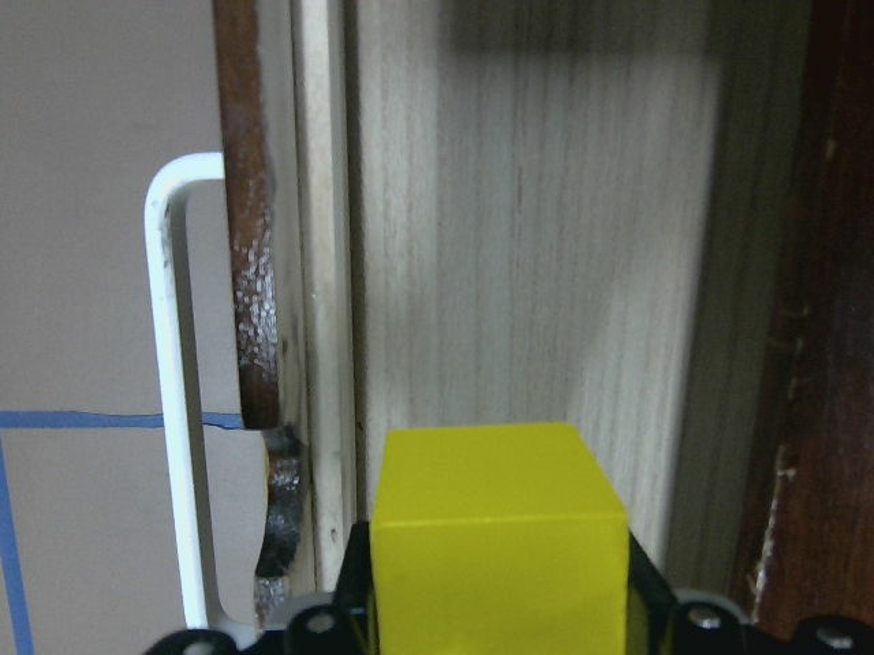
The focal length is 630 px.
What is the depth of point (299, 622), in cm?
11.2
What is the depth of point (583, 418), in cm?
22.9
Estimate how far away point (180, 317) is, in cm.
18.4
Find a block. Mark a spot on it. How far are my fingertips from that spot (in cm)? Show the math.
Where the fingertips would meet: at (489, 556), depth ≈ 16.0 cm
Block: at (499, 526), depth ≈ 12.1 cm
Ahead = object depth − fingertip depth = 12.1 − 16.0 = -3.9 cm
Right of the fingertips ≈ -0.1 cm
Down from the fingertips ≈ -2.0 cm
Distance = √(ahead² + right² + down²) = √((-3.9)² + (-0.1)² + (-2.0)²) = 4.4 cm
